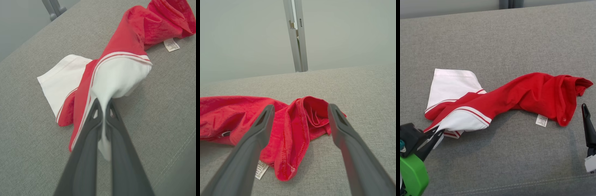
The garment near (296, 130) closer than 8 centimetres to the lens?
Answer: nope
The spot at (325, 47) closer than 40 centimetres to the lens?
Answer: nope
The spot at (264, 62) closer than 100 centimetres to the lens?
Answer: yep
